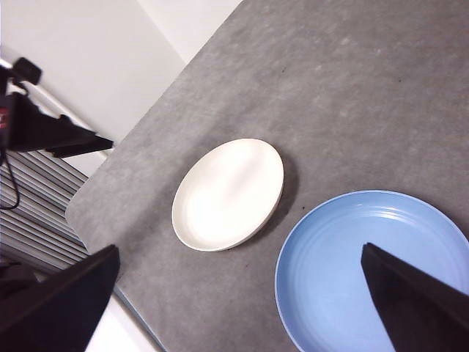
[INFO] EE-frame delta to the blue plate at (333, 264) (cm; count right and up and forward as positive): +10.5, -15.7, +20.8
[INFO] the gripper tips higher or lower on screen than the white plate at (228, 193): lower
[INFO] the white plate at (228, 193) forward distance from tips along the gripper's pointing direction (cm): 38.0
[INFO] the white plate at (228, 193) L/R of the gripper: left
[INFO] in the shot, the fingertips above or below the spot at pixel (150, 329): above
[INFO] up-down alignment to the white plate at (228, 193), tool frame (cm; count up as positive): -14.7
